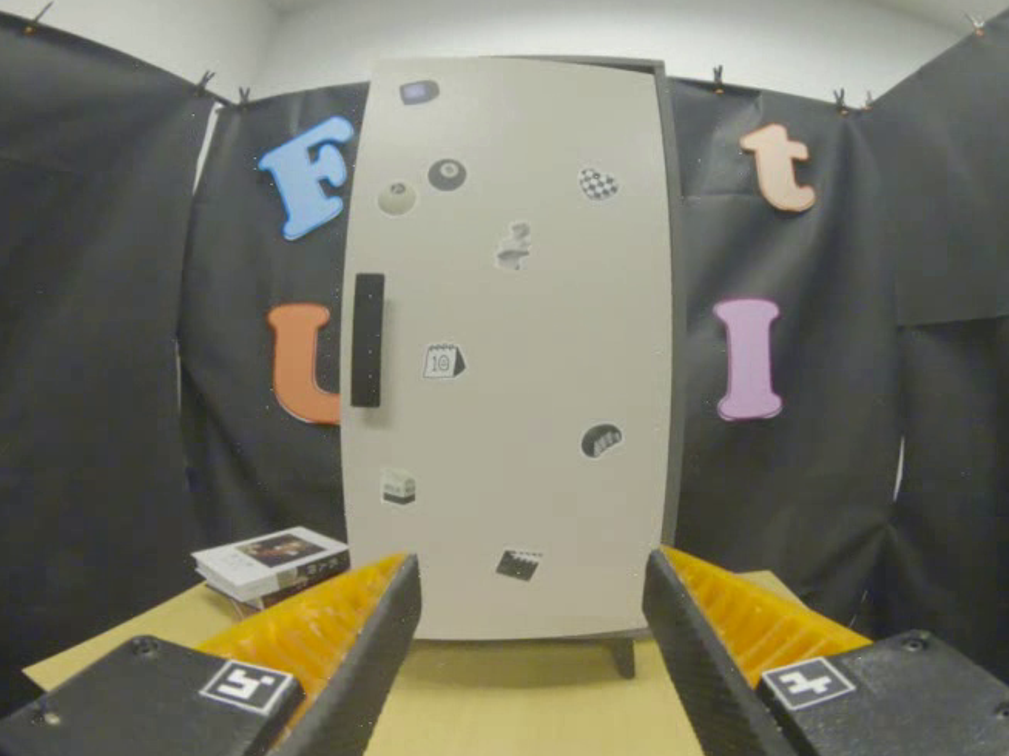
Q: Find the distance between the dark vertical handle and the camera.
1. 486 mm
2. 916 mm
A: 1. 486 mm
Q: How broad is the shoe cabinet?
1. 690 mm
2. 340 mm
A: 2. 340 mm
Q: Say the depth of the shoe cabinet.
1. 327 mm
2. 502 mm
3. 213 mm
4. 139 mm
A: 2. 502 mm
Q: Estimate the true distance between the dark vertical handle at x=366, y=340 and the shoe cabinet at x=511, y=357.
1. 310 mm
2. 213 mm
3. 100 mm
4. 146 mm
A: 4. 146 mm
